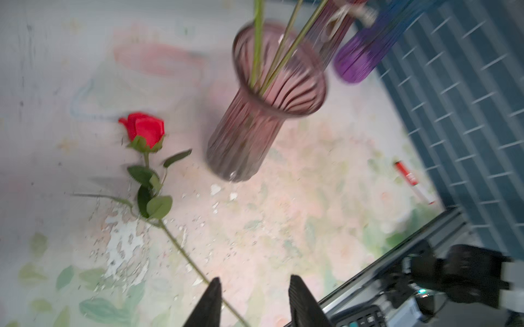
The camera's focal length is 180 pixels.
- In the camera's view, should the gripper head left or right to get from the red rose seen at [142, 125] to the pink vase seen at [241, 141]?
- Right
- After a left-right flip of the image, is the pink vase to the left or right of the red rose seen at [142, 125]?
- Left
